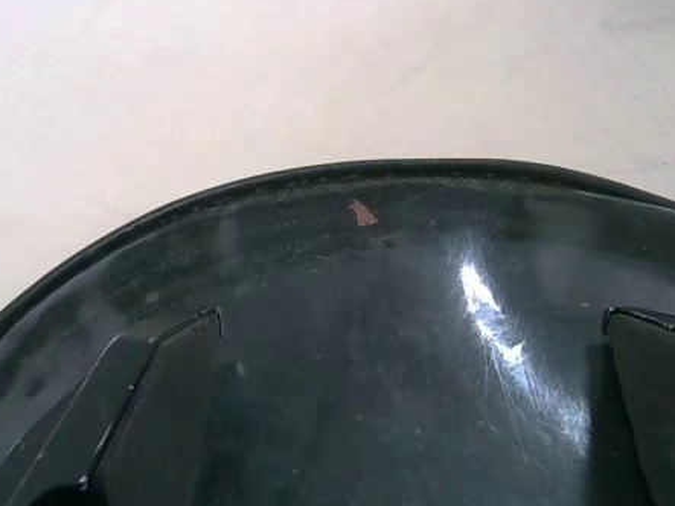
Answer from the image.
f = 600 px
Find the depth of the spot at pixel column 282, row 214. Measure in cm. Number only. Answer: 12.9
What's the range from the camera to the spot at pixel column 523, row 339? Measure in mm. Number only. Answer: 104
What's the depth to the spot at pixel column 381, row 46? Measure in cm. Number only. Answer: 18.8
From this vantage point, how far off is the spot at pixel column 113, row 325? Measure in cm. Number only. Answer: 11.7
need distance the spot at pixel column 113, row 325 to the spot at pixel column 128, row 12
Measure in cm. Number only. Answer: 15.1
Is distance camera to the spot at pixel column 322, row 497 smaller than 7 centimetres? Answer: No.
